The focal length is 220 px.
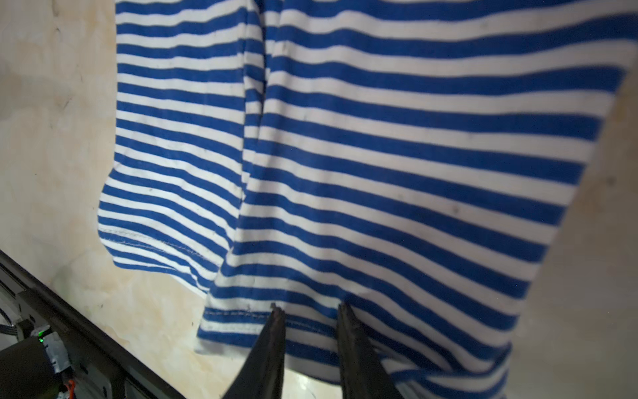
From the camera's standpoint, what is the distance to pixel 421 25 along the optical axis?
0.070 meters

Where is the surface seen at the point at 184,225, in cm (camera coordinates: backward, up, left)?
(-12.5, -1.9, 7.1)

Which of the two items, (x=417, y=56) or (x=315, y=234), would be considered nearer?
(x=417, y=56)

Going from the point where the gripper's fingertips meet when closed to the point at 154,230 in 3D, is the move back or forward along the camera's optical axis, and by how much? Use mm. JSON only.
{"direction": "forward", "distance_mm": 39}

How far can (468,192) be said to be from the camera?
2.86 inches

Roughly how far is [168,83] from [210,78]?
0.097 ft

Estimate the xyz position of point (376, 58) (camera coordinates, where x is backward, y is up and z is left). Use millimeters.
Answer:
(-76, 42, -22)

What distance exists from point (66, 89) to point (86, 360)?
8.44 inches

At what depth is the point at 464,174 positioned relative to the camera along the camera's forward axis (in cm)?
7.2

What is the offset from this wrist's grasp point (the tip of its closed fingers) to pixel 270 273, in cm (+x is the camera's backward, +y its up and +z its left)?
(-0.7, 1.5, 1.7)

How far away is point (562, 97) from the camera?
0.061 meters

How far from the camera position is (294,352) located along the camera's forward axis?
94mm

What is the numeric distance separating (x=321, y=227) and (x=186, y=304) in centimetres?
11.3

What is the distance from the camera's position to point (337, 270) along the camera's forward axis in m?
0.093

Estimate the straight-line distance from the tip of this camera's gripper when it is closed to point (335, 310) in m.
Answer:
0.012

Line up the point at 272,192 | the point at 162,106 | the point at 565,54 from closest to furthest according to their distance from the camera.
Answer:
the point at 565,54 → the point at 272,192 → the point at 162,106

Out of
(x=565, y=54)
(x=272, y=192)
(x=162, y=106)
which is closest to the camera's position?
(x=565, y=54)

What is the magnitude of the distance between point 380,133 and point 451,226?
1.50 inches

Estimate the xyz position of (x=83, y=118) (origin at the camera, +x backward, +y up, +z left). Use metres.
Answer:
(-0.165, 0.050, 0.168)

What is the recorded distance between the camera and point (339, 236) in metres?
0.090

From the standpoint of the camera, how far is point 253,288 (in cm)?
10.1

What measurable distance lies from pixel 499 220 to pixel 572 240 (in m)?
0.017

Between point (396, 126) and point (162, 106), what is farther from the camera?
point (162, 106)

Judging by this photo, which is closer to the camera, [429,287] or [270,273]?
[429,287]

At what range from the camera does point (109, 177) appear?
0.450 feet

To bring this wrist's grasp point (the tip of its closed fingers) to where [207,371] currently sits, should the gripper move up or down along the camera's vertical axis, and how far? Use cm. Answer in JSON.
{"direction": "down", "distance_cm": 5.9}
